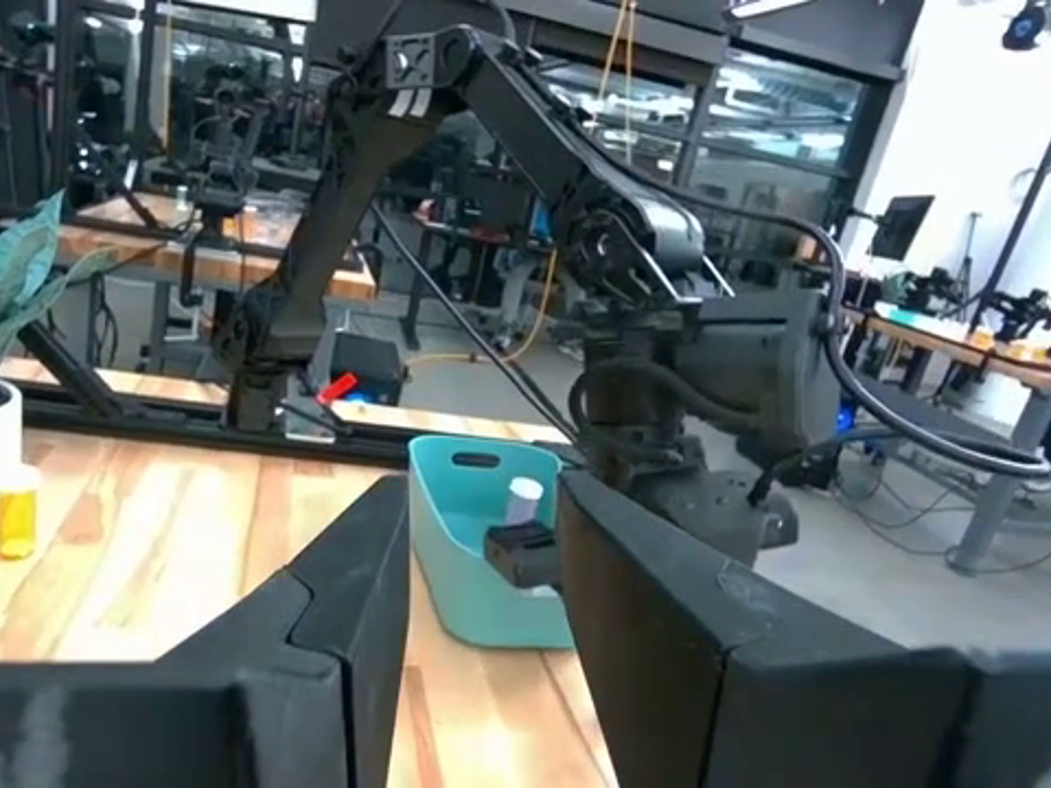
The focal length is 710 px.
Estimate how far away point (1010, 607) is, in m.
2.514
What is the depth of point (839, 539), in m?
2.827
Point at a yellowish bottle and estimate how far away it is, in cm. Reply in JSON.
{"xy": [18, 500], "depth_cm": 46.9}
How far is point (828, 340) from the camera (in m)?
0.336
